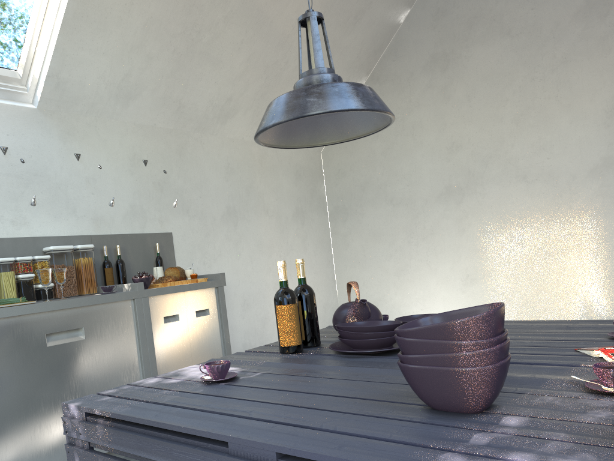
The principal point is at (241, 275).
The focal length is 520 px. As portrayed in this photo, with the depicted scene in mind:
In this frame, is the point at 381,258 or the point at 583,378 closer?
the point at 583,378

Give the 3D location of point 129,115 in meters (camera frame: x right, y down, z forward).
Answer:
(-0.87, -1.25, 4.11)

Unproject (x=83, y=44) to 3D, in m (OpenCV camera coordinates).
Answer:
(-1.04, -1.53, 3.48)

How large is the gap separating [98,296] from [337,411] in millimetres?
2308

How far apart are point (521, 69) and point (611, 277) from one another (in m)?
1.95

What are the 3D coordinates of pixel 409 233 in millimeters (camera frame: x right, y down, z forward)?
(1757, -435, 5503)

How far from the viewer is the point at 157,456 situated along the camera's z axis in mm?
1236

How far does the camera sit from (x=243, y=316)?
16.3ft

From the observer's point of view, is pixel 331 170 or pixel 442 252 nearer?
pixel 442 252

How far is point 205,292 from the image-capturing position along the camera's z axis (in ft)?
12.7

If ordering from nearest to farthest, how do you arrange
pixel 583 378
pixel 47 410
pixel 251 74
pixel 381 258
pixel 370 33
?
1. pixel 583 378
2. pixel 47 410
3. pixel 251 74
4. pixel 370 33
5. pixel 381 258

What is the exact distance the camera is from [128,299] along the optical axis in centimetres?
335

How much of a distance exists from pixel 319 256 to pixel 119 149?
107 inches

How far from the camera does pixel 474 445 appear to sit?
34.7 inches

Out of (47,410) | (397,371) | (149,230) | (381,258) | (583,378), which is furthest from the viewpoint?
(381,258)

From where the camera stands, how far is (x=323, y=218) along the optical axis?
607 cm

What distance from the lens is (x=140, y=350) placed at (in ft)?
11.2

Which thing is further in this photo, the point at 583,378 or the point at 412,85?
the point at 412,85

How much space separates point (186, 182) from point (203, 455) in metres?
3.66

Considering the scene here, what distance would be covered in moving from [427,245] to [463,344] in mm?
4650

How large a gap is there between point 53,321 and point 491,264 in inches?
157

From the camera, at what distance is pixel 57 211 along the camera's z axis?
3652mm

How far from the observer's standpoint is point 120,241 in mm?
3999
